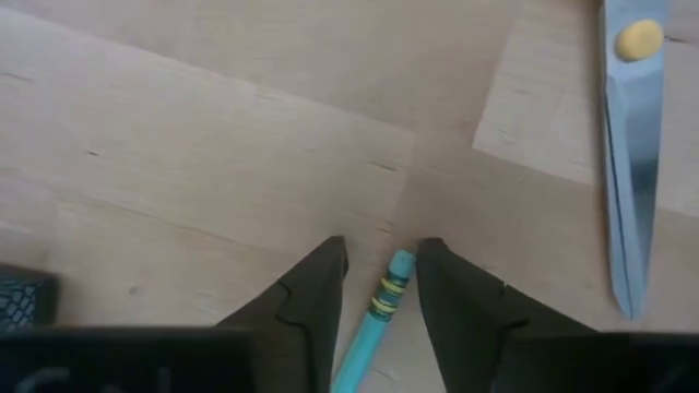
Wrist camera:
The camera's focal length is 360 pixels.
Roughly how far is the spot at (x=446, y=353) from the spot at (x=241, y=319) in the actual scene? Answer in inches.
roughly 1.8 in
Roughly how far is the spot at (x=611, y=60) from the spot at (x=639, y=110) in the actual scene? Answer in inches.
roughly 0.6 in
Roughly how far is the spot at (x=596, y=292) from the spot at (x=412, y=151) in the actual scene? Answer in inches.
roughly 2.7 in
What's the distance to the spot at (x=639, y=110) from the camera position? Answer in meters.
Close to 0.088 m.
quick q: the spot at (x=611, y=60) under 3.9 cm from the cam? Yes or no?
No
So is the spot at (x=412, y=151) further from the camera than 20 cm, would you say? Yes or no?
No
